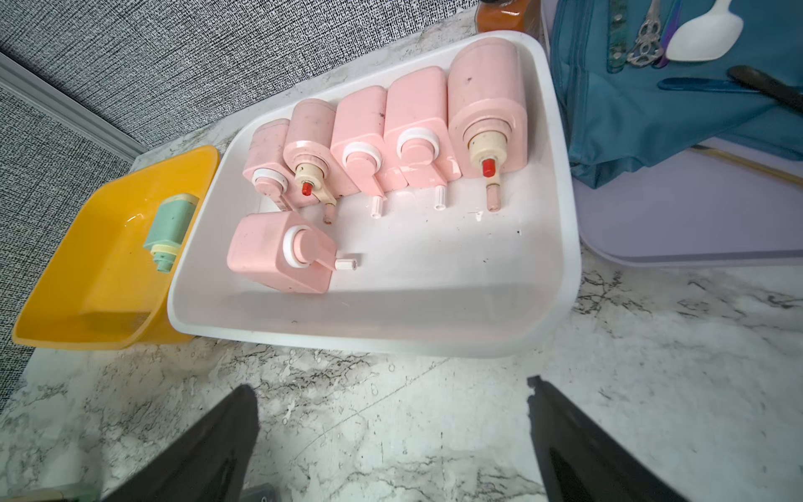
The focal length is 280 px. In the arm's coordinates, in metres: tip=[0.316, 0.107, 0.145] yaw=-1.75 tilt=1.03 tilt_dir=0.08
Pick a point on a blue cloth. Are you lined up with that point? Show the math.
Blue cloth: pixel (628, 122)
Going straight down, the gripper lands at: (466, 410)
Offset right in the picture ≈ 0.144 m
Offset up in the picture ≈ 0.166 m
Picture right, in the arm's axes = (cos(yaw), sin(yaw)) = (cos(-1.75), sin(-1.75)) = (-0.178, -0.984)
Picture up, in the arm's axes = (-sin(yaw), cos(yaw)) = (0.984, -0.178)
Move = offset right · picture right + offset up · picture up = 0.144 · (-0.178, -0.984) + 0.166 · (0.984, -0.178) = (0.138, -0.171) m
Goal = tip + move = (0.316, 0.107) + (0.138, -0.171) = (0.454, -0.064) m
Distance to move = √(0.138² + (-0.171)²) = 0.220 m
Lined up (within 0.02 m)? 0.220 ≥ 0.02, so no
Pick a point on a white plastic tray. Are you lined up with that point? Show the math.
White plastic tray: pixel (464, 281)
Going straight down, the gripper lands at: (466, 410)
Offset right in the picture ≈ 0.010 m
Offset up in the picture ≈ 0.089 m
Picture right, in the arm's axes = (cos(yaw), sin(yaw)) = (cos(-1.75), sin(-1.75)) = (-0.178, -0.984)
Picture up, in the arm's axes = (-sin(yaw), cos(yaw)) = (0.984, -0.178)
Move = offset right · picture right + offset up · picture up = 0.010 · (-0.178, -0.984) + 0.089 · (0.984, -0.178) = (0.086, -0.026) m
Goal = tip + move = (0.316, 0.107) + (0.086, -0.026) = (0.402, 0.081) m
Distance to move = √(0.086² + (-0.026)²) = 0.090 m
Lined up (within 0.02 m)? 0.090 ≥ 0.02, so no
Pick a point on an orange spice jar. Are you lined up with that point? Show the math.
Orange spice jar: pixel (494, 19)
Going straight down, the gripper lands at: (466, 410)
Offset right in the picture ≈ 0.073 m
Offset up in the picture ≈ 0.264 m
Picture right, in the arm's axes = (cos(yaw), sin(yaw)) = (cos(-1.75), sin(-1.75)) = (-0.178, -0.984)
Picture up, in the arm's axes = (-sin(yaw), cos(yaw)) = (0.984, -0.178)
Move = offset right · picture right + offset up · picture up = 0.073 · (-0.178, -0.984) + 0.264 · (0.984, -0.178) = (0.247, -0.119) m
Goal = tip + move = (0.316, 0.107) + (0.247, -0.119) = (0.563, -0.012) m
Distance to move = √(0.247² + (-0.119)²) = 0.274 m
Lined up (within 0.02 m)? 0.274 ≥ 0.02, so no
